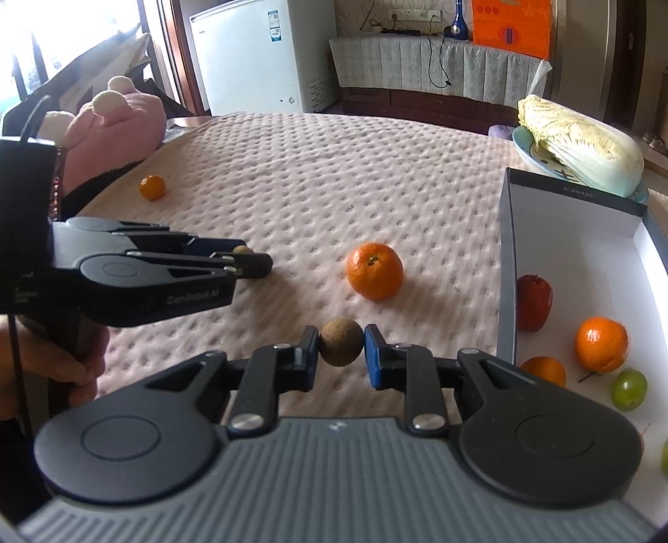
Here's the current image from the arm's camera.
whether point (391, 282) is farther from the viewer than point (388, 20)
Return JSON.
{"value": false}

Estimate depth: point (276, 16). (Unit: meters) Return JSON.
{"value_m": 1.30}

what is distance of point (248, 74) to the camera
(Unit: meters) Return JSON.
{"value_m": 1.64}

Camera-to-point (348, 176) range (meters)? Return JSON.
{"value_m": 0.33}

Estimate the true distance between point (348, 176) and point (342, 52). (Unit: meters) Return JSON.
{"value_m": 1.62}

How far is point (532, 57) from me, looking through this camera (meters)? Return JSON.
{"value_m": 1.04}

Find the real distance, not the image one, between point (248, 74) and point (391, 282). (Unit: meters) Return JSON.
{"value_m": 1.94}

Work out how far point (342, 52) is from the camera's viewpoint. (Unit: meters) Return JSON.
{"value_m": 1.53}

